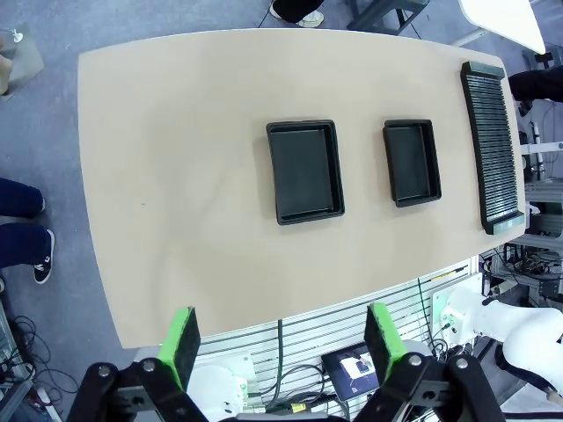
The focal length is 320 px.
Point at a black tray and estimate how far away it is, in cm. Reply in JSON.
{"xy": [303, 149], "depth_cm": 61.3}
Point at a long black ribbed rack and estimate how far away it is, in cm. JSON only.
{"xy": [501, 214], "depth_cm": 76.7}
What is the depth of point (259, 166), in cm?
59.3
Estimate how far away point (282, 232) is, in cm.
61.6
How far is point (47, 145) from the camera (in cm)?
119.0
